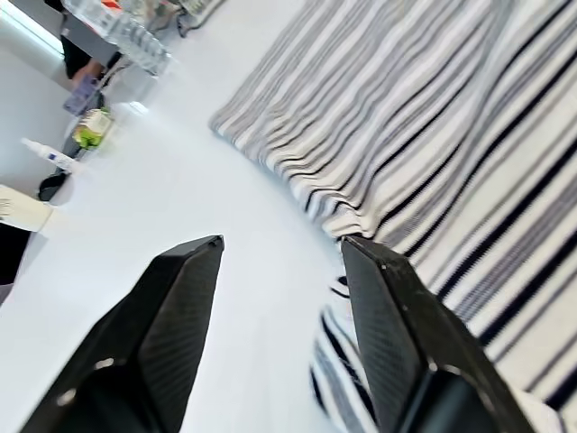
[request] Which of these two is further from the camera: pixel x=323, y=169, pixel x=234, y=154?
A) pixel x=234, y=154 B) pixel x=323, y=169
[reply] A)
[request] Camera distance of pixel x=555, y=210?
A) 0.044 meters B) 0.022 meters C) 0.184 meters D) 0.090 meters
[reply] D)
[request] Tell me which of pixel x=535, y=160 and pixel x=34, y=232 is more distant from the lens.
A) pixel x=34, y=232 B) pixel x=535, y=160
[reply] A)
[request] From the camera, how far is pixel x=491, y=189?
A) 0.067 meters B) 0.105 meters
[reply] B)
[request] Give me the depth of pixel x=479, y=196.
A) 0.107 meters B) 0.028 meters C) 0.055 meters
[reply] A)
